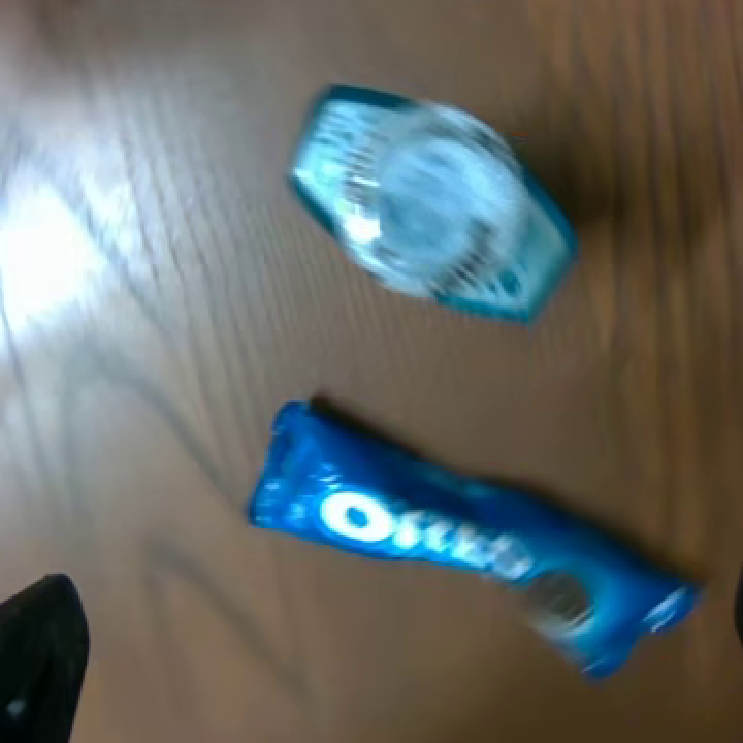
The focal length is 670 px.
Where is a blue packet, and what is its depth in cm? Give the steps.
Pixel: (362, 498)
Opposite edges: (268, 454), (660, 631)
Size in pixels = √((660 - 268)² + (631 - 454)²) = 430 px
Actual size ≈ 19.0 cm
Distance from the camera = focal length × actual size / size in pixels = 670 × 19.0 / 430 = 29.6 cm
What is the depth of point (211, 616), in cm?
32.8
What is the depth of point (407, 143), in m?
0.109
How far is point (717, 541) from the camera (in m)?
0.306
